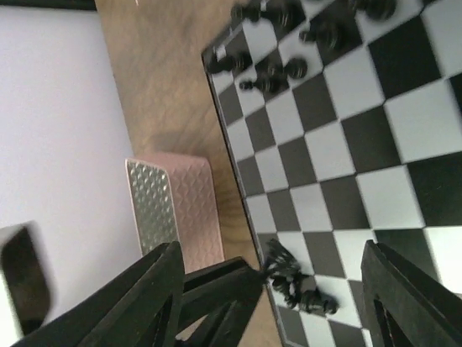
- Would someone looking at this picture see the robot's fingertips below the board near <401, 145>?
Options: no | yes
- yes
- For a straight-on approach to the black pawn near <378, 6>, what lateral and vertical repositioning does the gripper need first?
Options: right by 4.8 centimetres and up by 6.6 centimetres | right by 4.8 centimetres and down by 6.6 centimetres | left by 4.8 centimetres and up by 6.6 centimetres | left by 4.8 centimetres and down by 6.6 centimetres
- right by 4.8 centimetres and up by 6.6 centimetres
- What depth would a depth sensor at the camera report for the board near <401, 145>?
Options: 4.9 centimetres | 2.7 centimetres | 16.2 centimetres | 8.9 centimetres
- 16.2 centimetres
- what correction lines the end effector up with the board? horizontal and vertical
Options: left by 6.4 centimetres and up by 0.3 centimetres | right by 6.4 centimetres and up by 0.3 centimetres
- right by 6.4 centimetres and up by 0.3 centimetres
